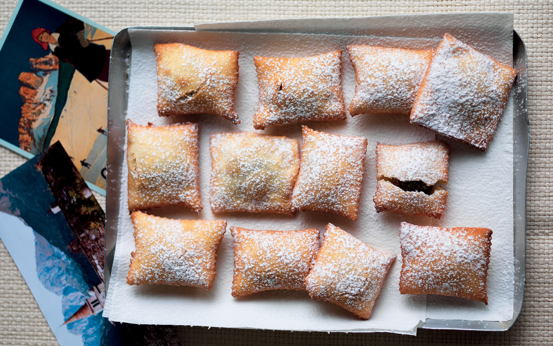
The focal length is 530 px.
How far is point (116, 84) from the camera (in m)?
0.428
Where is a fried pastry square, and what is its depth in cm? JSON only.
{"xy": [462, 93], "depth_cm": 39.1}
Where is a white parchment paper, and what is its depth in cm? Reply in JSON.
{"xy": [375, 228], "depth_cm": 42.1}
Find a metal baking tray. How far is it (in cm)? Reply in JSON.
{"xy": [430, 324], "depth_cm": 40.5}
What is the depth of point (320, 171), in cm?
40.3
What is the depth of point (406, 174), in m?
0.397
